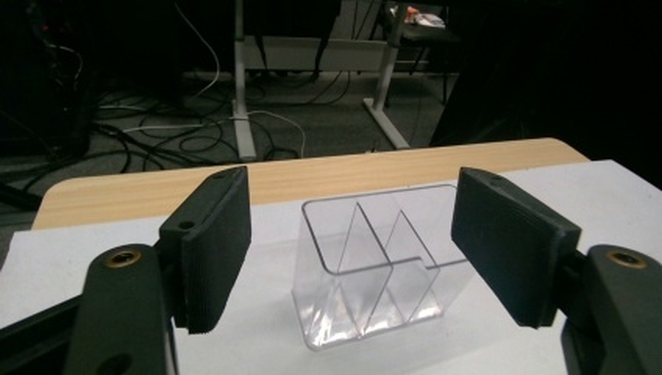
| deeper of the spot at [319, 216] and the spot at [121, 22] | spot at [121, 22] |
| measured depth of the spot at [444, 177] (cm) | 47.7 |
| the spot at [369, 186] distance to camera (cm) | 43.8 |
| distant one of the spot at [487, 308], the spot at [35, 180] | spot at [35, 180] |
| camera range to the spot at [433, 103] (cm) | 204.7 |
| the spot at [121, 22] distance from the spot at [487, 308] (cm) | 162.7 |
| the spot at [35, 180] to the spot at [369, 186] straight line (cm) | 129.6 |
